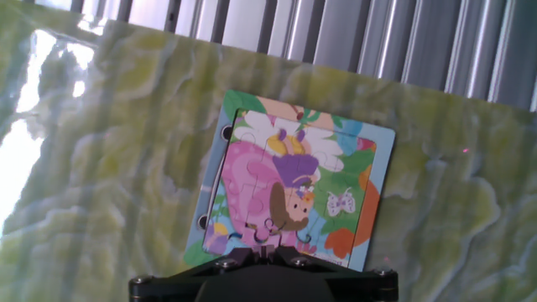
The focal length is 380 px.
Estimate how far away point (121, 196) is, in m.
0.318
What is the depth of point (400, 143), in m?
0.328
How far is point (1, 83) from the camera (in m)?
0.316
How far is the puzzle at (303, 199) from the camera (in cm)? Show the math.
Actual size ≈ 14.6 cm
Opposite edges: (205, 176), (373, 216)
Size in the image = sqrt((373 - 205)^2 + (216 - 176)^2) = 173 px
Depth = focal length * actual size / size in the image = 380 * 14.6 / 173 = 32.1 cm
